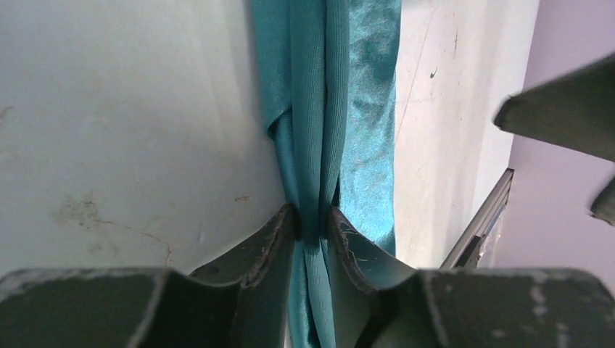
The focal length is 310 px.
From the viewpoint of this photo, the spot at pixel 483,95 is 0.355 meters away.
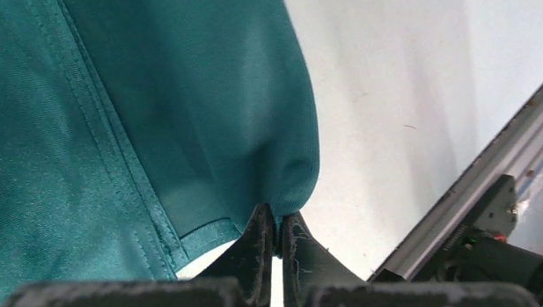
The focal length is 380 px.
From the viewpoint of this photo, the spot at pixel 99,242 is 0.150 meters away.
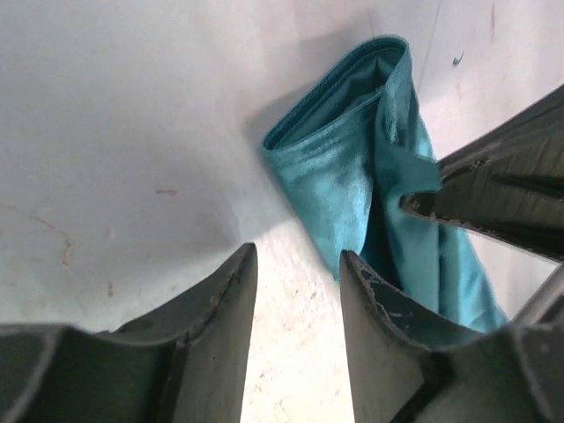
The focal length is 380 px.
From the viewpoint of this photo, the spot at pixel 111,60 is 0.117 meters away.
